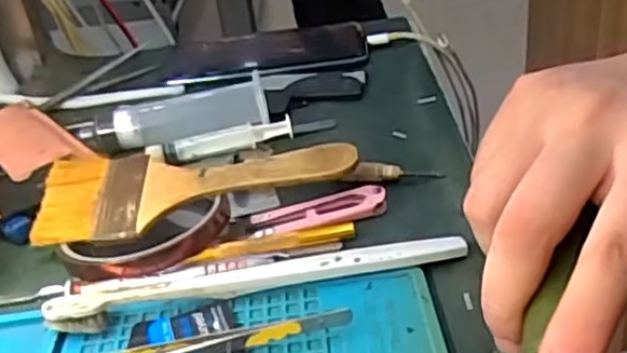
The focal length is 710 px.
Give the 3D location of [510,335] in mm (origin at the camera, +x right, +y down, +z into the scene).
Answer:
(68, 55, 239)

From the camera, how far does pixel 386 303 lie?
295mm

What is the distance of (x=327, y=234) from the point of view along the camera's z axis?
341 mm

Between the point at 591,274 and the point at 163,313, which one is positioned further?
the point at 163,313

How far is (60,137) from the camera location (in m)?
0.445

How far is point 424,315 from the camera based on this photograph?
11.23 inches

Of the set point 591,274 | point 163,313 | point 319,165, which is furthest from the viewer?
point 319,165

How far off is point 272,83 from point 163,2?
0.731 meters

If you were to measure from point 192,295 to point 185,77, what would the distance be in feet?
0.847

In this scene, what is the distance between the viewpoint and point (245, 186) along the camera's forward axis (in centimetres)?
35.8

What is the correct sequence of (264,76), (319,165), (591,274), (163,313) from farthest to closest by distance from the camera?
(264,76)
(319,165)
(163,313)
(591,274)

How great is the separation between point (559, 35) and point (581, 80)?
3.573ft

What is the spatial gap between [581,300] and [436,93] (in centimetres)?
26.5

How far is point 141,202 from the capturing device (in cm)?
36.1

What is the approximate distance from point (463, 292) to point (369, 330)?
0.154ft

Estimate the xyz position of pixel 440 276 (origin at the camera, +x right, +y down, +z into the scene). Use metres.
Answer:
(0.056, 0.045, 0.308)

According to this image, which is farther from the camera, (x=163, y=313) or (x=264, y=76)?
(x=264, y=76)

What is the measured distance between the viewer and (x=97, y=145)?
0.452 m

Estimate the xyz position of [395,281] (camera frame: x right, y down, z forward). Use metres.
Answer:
(0.036, 0.046, 0.307)

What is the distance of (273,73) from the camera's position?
516 millimetres

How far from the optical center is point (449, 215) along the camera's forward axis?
0.346 m
